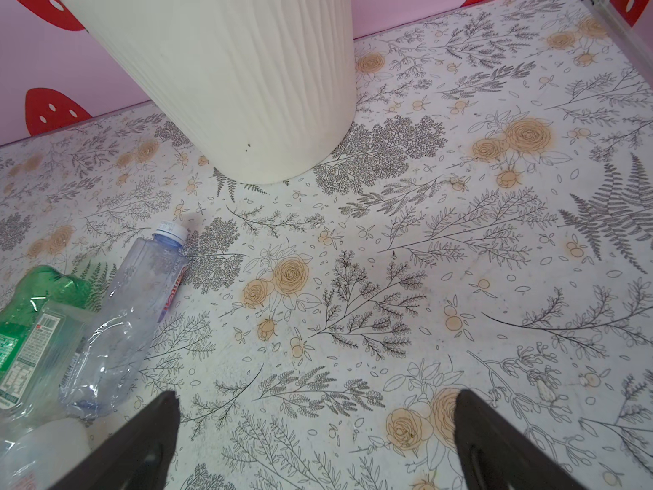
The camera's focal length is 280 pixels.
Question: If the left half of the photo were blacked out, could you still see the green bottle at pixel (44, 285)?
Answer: No

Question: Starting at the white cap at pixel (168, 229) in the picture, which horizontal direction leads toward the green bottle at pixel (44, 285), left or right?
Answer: Left

